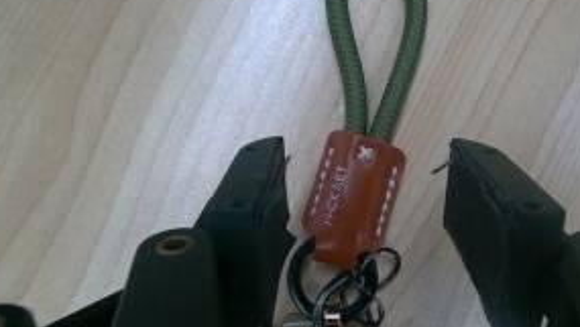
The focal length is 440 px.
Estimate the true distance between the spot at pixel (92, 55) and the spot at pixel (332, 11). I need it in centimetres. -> 7.8
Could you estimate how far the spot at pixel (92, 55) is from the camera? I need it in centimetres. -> 15.1
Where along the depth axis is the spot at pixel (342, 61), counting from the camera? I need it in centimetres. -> 14.1
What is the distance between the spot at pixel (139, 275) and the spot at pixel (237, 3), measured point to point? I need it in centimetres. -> 10.3
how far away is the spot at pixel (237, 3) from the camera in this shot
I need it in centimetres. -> 14.7
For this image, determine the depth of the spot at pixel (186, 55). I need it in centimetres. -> 14.8
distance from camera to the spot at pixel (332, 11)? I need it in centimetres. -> 14.1
